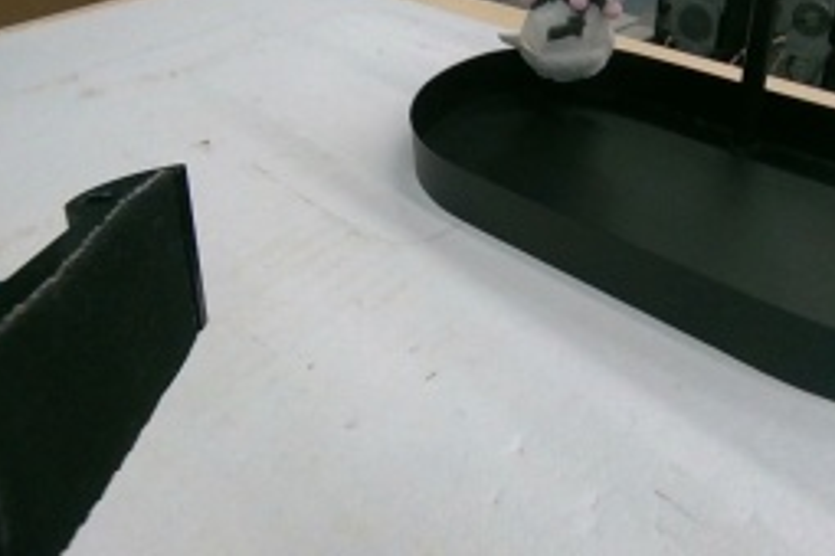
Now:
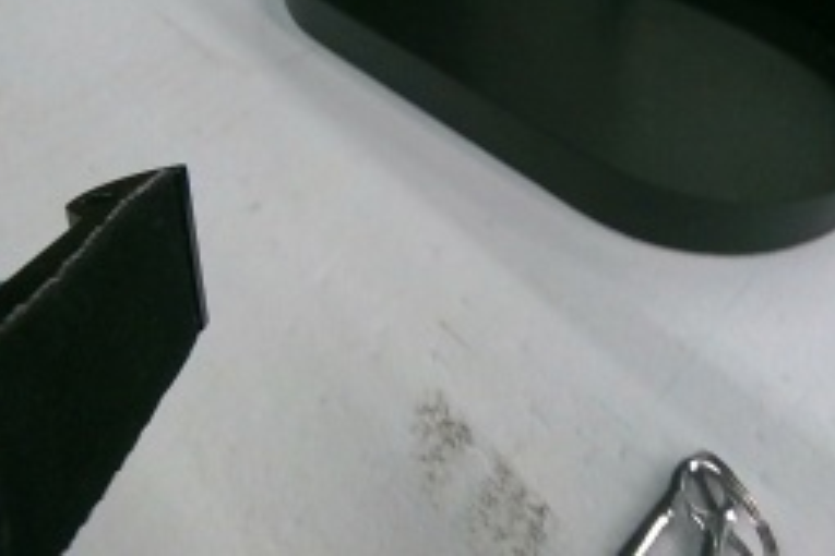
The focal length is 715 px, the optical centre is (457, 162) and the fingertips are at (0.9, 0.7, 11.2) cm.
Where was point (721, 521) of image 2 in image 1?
out of view
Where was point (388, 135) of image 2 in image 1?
[550, 302]
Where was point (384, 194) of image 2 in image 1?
[562, 359]
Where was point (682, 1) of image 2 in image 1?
[804, 175]
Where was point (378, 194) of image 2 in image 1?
[555, 360]
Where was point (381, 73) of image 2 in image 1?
[535, 242]
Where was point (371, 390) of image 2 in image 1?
out of view
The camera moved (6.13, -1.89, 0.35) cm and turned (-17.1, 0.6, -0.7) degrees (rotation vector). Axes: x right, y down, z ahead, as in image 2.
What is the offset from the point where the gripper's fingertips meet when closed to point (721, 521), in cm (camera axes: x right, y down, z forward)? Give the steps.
Match in image 1: out of view, so can't triangulate
Estimated depth: about 18.4 cm
Right of the camera: about 6.9 cm
Down from the camera: about 9.4 cm
From the fingertips = (right, down, depth) - fingertips = (6.9, 9.4, 18.4) - (0.9, 0.7, 11.2) = (6.0, 8.7, 7.2) cm
Between the fingers? no
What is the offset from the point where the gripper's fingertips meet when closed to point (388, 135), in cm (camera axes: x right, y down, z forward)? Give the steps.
Match in image 1: (550, 302)
Lens distortion: small
Corrected for the turn = (550, 302) rotated by (17.1, -0.6, 0.7) degrees = (541, 88)
Disparity in x = 541 - 388 = 153 px
Pixels from centre = 541 - 457 = 84 px
Depth = (focal length * move right - pixels from centre * move ahead) / disparity = (715 * 6.13 - 84 * 0.35) / 153 = (4382.95 - 29.4) / 153 = 4353.55 / 153 = 28.5 cm
Right of the camera = (x - centre x) * depth / focal length = (388 - 457) * 28.5 / 715 = -2.8 cm
Down from the camera = (y - centre y) * depth / focal length = (135 - 162) * 28.5 / 715 = -1.1 cm
From the fingertips = (right, down, depth) - fingertips = (-2.8, -1.1, 28.5) - (0.9, 0.7, 11.2) = (-3.7, -1.8, 17.3) cm
Between the fingers? no
